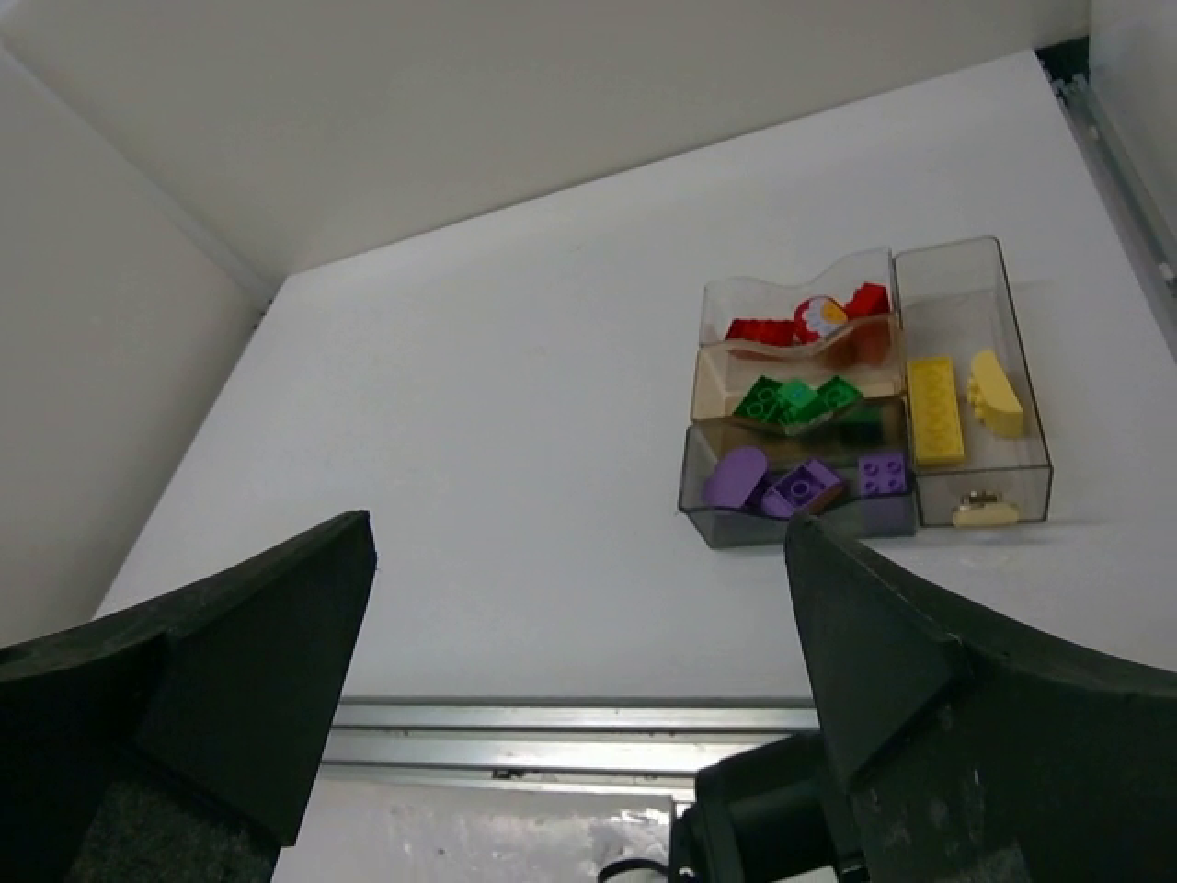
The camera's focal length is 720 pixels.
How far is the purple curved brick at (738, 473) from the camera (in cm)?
58.4
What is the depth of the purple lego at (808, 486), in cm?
54.5
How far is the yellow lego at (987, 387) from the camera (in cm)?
53.6
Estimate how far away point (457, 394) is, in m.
0.820
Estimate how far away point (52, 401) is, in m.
0.904
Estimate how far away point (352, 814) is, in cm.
55.4
